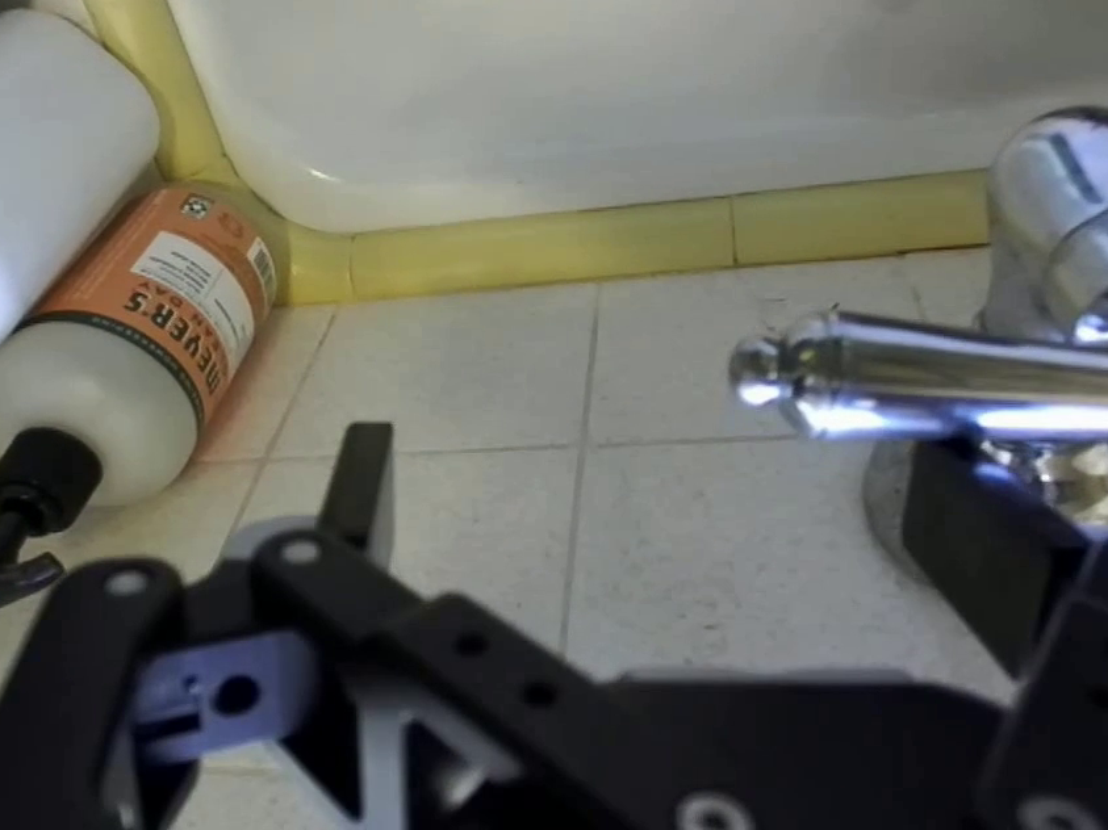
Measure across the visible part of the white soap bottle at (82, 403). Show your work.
Physical span ≈ 6.4 cm
Opposite edges: (9, 340), (170, 479)
Apparent span = sqrt((170 - 9)^2 + (479 - 340)^2) = 213 px
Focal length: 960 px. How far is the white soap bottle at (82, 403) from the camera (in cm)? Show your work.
Depth = focal length * physical span / apparent span = 960 * 6.4 / 213 = 28.8 cm
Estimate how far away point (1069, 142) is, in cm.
18.9
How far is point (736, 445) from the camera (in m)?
0.289
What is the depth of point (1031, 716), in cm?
8.0
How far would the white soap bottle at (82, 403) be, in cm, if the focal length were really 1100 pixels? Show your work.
Depth = focal length * physical span / apparent span = 1100 * 6.4 / 213 = 33.1 cm
